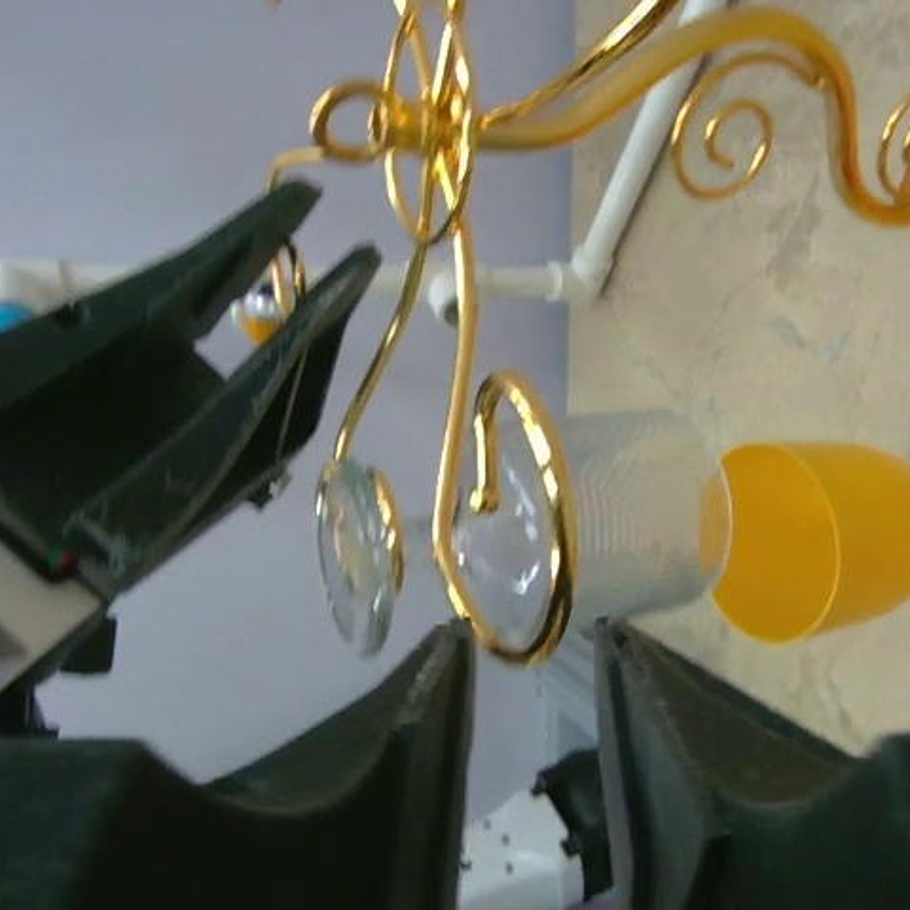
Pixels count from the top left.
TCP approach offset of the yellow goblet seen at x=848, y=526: 0.11 meters
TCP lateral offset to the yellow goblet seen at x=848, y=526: Right: 0.11 meters
